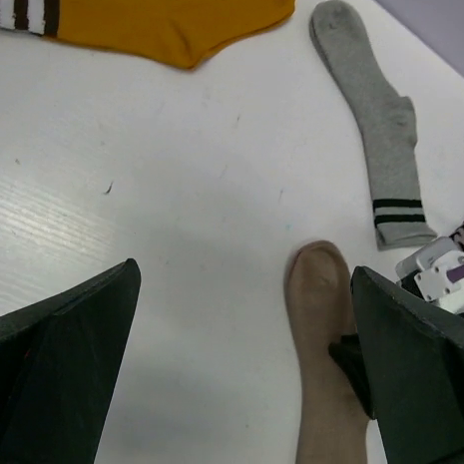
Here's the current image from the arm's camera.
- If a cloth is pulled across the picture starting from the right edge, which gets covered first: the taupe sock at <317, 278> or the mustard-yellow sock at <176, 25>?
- the taupe sock
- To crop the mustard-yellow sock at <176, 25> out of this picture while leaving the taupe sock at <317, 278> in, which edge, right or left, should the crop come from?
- left
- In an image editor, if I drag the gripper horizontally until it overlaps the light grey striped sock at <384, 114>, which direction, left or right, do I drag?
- right
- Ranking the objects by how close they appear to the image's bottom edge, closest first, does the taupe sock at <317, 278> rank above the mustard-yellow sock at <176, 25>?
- yes
